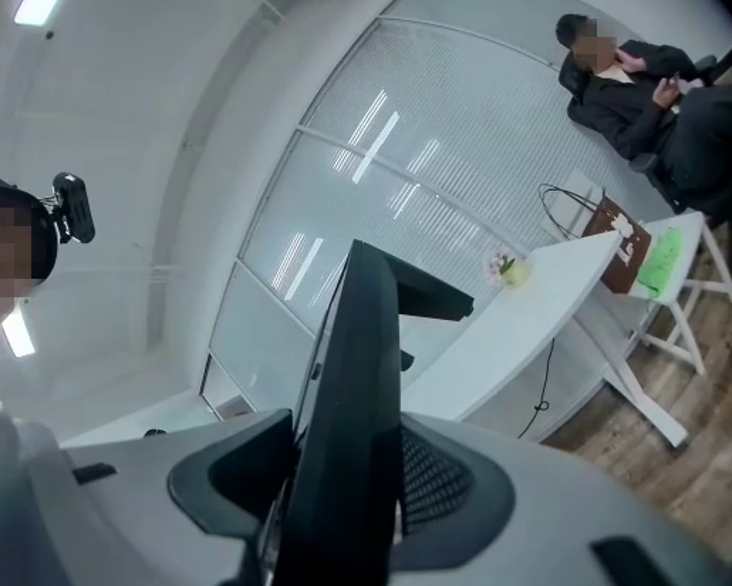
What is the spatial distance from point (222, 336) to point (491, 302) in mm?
1999

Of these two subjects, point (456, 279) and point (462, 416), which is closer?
point (462, 416)

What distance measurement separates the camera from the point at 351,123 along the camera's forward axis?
1107 millimetres

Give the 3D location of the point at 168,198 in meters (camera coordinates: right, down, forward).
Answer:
(-1.853, -0.960, 1.489)

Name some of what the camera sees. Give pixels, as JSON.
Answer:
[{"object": "telephone", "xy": [358, 379]}]

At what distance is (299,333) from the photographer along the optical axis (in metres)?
1.321

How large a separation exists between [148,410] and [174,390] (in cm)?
39.9

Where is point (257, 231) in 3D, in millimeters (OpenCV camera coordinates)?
(-761, -455, 1401)

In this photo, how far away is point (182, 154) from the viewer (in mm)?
1371

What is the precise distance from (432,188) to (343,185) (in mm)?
495

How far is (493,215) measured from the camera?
921mm

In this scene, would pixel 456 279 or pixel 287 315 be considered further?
pixel 287 315

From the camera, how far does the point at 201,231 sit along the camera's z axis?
1.609 metres

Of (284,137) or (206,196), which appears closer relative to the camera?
(284,137)

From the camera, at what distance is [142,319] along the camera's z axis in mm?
1719

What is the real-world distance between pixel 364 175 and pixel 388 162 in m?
0.149

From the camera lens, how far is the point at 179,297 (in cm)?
185.9

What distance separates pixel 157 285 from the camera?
1.817 metres
